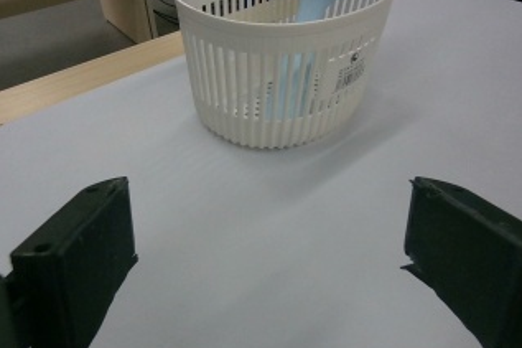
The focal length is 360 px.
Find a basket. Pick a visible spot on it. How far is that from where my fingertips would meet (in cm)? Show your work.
Where the fingertips would meet: pixel (272, 195), depth ≈ 11.4 cm
Basket: pixel (288, 73), depth ≈ 22.1 cm
Forward = object depth − fingertip depth = 22.1 − 11.4 = 10.7 cm
Right of the fingertips ≈ 1.9 cm
Down from the fingertips ≈ -6.8 cm
Distance = √(forward² + right² + down²) = √(10.7² + 1.9² + (-6.8)²) = 12.8 cm
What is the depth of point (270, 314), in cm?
19.3
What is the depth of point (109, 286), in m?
0.084
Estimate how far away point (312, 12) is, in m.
0.280
